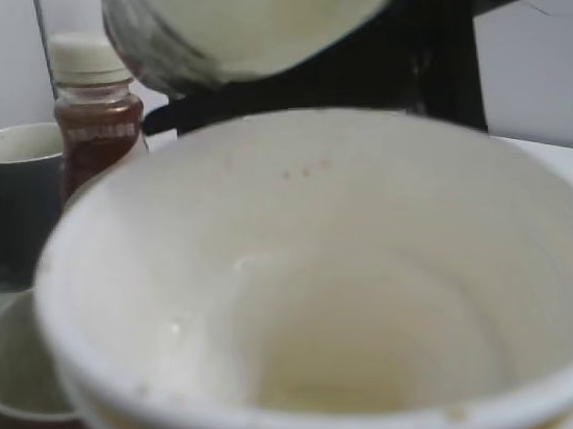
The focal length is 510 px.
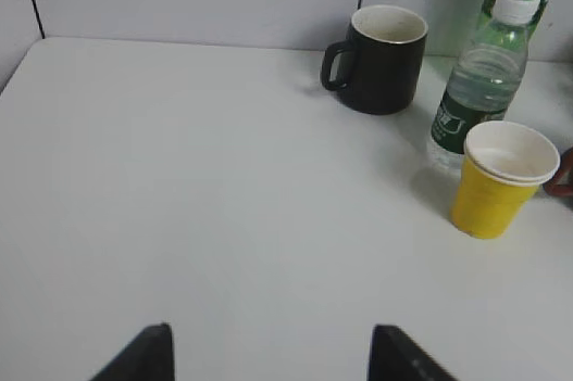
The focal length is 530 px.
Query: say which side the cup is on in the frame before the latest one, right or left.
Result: left
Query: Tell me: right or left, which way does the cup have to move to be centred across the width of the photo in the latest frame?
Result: left
